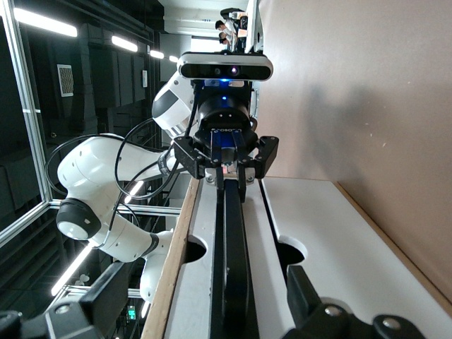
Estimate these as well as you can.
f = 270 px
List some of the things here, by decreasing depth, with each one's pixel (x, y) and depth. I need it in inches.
white wooden panel: [346, 260], 8.7 in
white wooden panel: [189, 315], 6.6 in
white wooden panel: [275, 318], 6.5 in

